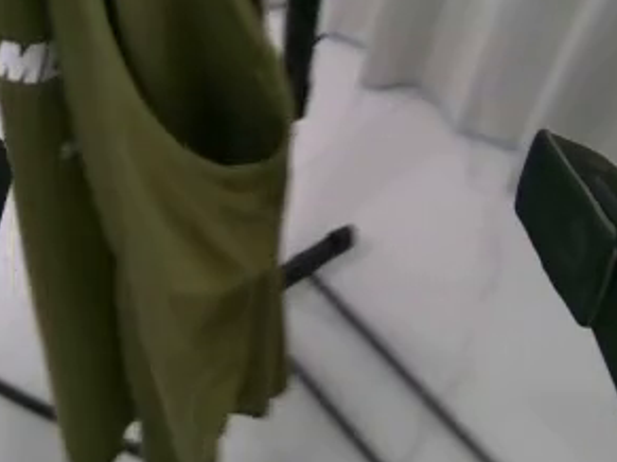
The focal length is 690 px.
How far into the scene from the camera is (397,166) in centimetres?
151.7

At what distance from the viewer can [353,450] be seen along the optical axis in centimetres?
115.3

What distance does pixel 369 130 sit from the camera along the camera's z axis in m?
1.566

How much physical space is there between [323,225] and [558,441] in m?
0.557

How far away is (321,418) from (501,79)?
2.558 ft

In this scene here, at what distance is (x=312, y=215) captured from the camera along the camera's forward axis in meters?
1.419

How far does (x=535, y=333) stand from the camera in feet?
4.334

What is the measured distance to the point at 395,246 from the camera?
1.396m

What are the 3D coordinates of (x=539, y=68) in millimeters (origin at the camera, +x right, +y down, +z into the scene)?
(448, -322, 1381)

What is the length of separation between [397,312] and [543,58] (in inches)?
22.43

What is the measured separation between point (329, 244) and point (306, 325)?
0.549 feet

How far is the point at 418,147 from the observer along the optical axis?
1555mm

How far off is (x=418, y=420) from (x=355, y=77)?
836 mm

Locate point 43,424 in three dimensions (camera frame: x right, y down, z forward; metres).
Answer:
(-0.443, 0.324, 1.108)

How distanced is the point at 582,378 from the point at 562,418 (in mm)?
90

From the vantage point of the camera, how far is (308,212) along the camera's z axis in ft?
4.664

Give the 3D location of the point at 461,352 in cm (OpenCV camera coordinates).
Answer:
(26.6, 21.4, 128.0)

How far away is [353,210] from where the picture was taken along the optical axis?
1.433 m
